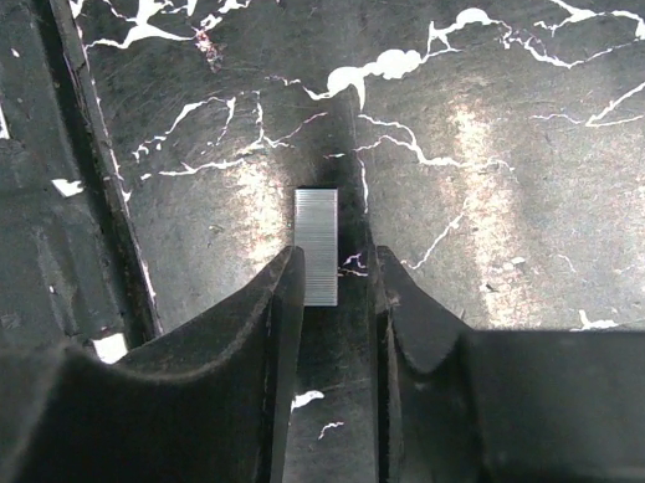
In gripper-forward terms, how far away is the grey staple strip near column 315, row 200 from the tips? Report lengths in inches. 0.8
